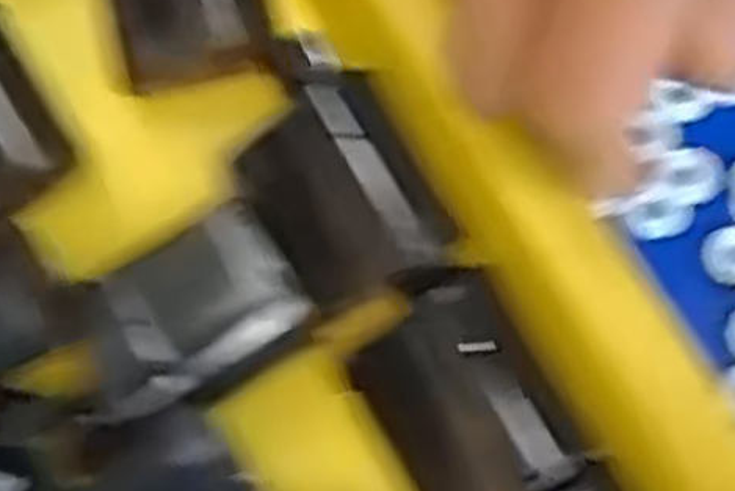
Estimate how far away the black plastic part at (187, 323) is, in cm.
24.4
